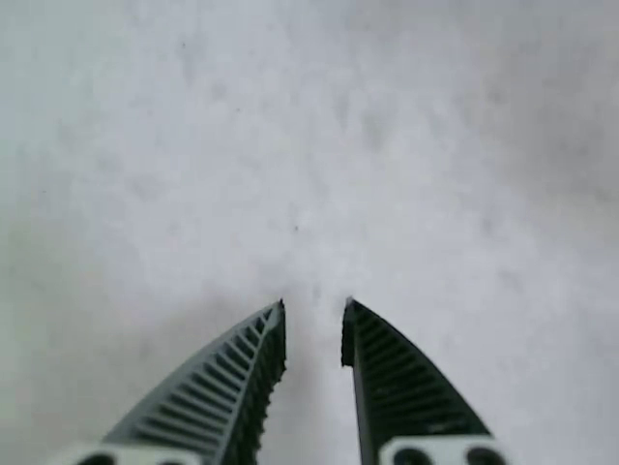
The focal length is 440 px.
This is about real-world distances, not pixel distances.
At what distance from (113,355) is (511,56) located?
0.183m

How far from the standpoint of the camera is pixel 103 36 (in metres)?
0.185

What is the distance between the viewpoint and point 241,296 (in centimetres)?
15.4

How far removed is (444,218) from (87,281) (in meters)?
0.131

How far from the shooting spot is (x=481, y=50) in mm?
169

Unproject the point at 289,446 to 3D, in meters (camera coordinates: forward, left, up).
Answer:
(0.141, 0.006, -0.068)

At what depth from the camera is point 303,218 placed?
15.9 centimetres

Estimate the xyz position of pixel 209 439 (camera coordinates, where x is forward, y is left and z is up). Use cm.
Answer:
(8.2, 1.9, -3.8)

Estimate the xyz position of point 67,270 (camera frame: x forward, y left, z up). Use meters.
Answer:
(0.162, 0.089, -0.014)

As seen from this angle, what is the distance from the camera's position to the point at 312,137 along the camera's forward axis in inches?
6.55

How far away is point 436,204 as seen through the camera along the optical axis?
0.156m

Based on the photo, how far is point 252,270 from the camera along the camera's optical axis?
156 mm

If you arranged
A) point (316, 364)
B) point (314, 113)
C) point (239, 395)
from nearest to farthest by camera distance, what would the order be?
point (239, 395) → point (316, 364) → point (314, 113)

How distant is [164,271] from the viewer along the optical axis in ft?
0.520

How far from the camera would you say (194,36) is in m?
0.181

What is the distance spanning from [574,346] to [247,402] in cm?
11.1

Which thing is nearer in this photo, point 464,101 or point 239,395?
point 239,395

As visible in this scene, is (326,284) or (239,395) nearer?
(239,395)

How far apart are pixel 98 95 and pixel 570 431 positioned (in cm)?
20.9

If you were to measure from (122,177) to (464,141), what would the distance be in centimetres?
13.0

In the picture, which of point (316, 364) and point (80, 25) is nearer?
point (316, 364)

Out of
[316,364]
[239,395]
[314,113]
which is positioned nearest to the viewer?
[239,395]

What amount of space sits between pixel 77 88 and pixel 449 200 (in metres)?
0.155
